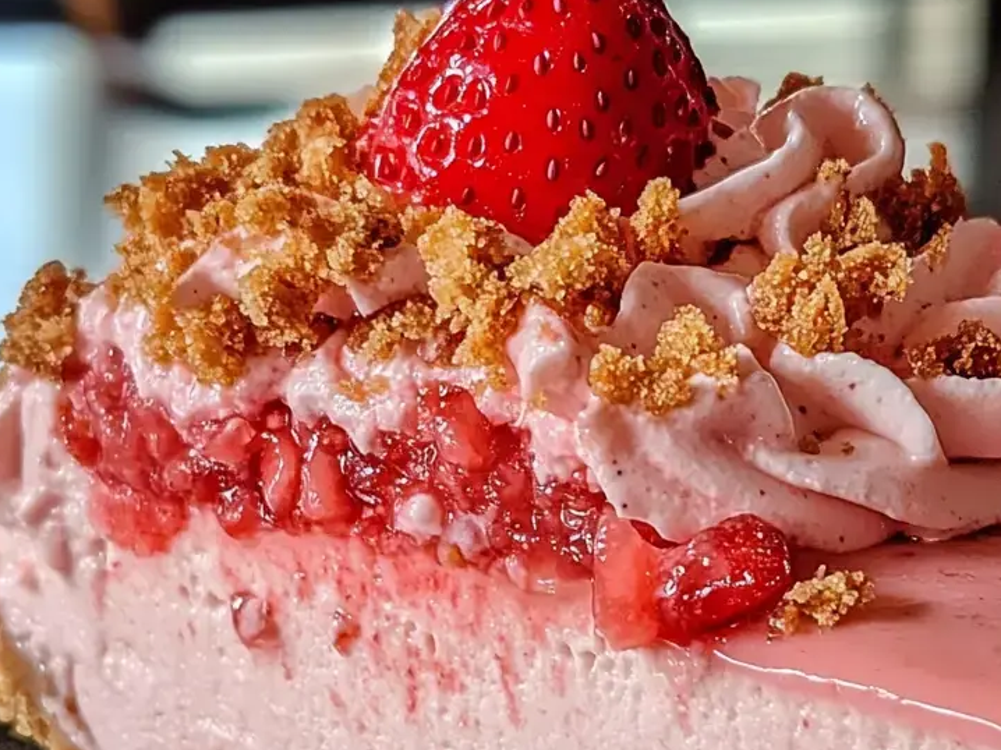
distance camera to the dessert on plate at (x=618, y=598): 212 millimetres.
